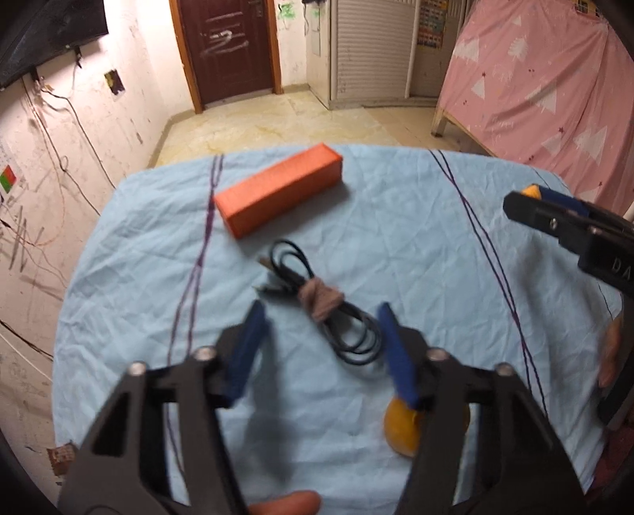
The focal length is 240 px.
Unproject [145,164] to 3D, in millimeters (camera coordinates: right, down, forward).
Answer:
(-1265, -623, 1348)

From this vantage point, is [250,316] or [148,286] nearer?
[250,316]

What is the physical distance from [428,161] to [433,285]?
0.418ft

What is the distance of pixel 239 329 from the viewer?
9.1 cm

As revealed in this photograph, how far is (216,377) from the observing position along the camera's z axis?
6.6 centimetres

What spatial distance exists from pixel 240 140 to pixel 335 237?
1734mm

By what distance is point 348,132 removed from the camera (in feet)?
5.244

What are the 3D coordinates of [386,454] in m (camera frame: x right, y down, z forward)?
(0.032, 0.098, 0.083)

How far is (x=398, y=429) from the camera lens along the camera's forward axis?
7.9 centimetres

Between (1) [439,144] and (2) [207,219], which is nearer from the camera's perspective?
(2) [207,219]

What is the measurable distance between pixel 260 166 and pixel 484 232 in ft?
0.620

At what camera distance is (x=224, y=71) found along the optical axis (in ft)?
5.683

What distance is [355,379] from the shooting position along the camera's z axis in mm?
107

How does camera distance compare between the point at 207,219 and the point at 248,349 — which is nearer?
the point at 248,349

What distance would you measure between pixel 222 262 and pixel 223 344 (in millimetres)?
72

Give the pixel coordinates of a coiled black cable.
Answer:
(317, 305)

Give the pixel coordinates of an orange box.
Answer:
(277, 190)

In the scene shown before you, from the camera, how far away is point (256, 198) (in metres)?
0.141

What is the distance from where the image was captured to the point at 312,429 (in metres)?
0.092
